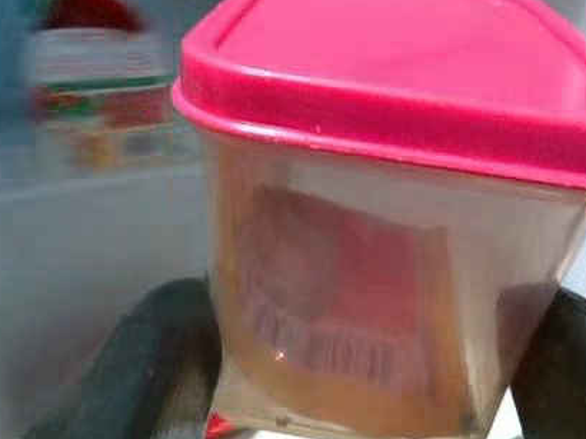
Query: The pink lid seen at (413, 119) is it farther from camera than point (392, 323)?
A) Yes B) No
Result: B
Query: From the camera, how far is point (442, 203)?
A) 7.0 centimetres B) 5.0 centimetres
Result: A
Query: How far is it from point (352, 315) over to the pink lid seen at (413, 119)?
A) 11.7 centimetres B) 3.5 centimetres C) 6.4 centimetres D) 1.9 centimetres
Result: B
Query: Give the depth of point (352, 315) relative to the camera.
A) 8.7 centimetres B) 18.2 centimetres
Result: A
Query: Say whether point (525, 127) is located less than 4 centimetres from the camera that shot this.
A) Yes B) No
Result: B
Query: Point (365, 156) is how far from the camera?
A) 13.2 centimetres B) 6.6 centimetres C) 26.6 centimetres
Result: B
